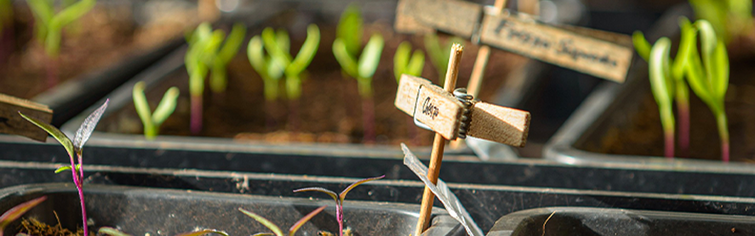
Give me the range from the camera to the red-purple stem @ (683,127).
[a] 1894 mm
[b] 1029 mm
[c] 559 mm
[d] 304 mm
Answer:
d
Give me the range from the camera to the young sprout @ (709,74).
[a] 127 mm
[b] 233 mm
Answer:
b
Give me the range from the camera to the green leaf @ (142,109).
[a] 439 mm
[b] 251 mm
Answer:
b
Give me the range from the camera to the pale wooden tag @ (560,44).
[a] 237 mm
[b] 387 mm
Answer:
a
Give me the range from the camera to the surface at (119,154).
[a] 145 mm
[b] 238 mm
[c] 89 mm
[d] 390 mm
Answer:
b
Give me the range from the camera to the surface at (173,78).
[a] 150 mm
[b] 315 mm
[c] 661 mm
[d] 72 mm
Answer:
b
